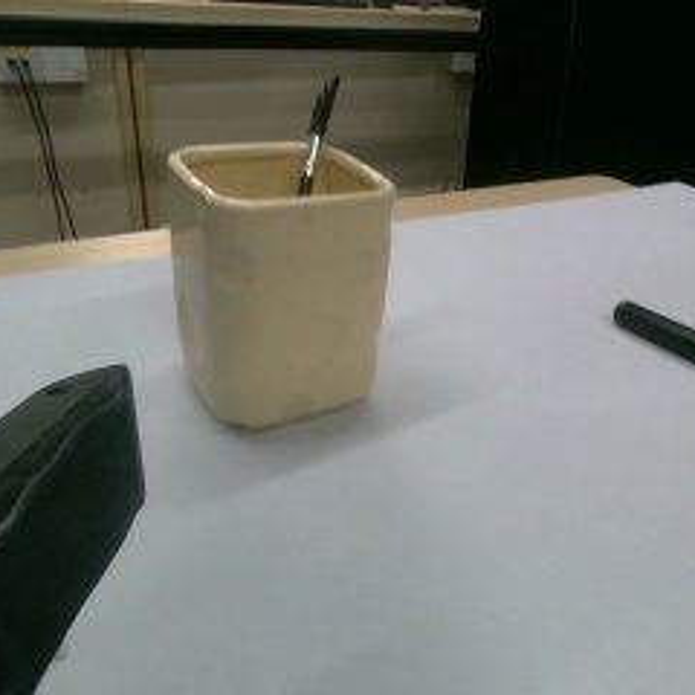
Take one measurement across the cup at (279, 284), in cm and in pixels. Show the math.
Physical size ~ 13.3 cm
Edges: (279, 143), (279, 424)
Apparent size = 424 - 143 = 281 px
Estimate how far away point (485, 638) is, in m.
0.21
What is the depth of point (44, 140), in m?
1.30
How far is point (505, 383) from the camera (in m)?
0.34
